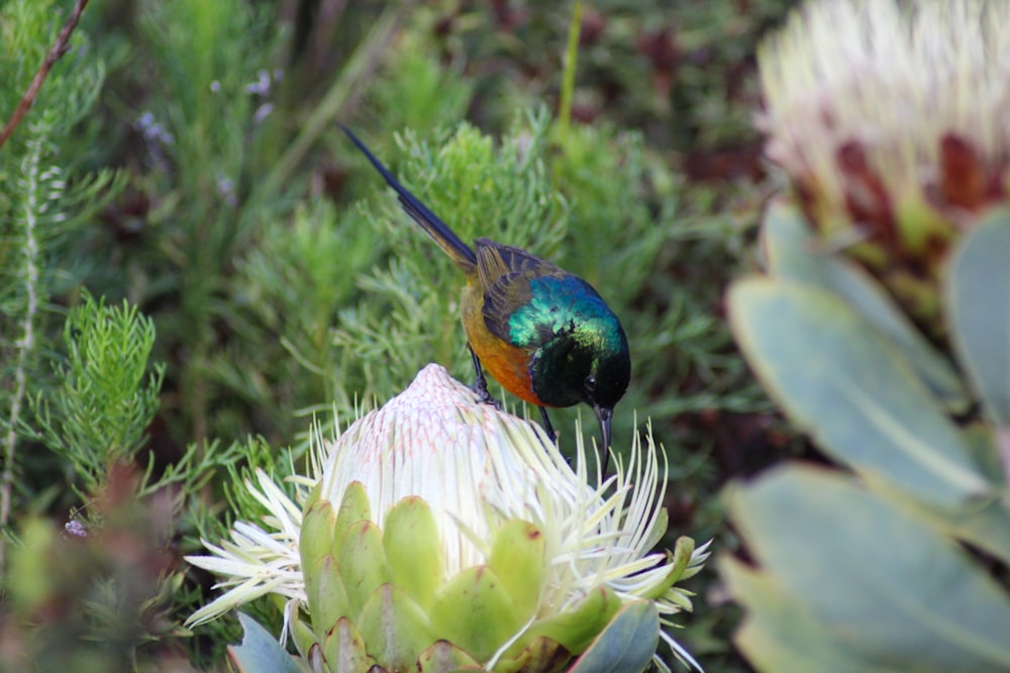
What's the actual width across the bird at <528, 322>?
4.6 centimeters
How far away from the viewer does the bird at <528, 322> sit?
50.5 centimeters
